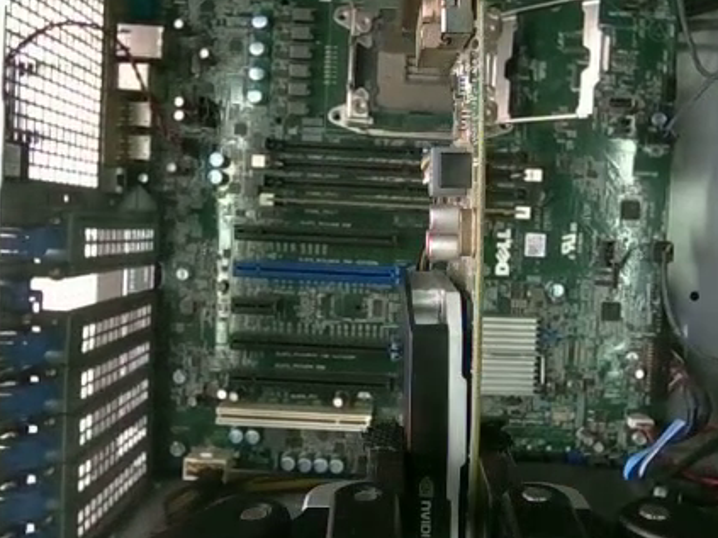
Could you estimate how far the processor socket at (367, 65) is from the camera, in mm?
370 mm.
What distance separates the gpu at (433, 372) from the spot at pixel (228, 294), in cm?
26.1 cm.
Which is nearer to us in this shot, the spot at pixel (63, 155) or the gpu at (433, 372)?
The gpu at (433, 372).
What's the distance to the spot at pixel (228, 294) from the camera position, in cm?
38.5 cm.
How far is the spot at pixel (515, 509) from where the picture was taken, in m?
0.105 m.
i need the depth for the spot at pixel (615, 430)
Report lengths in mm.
379 mm.
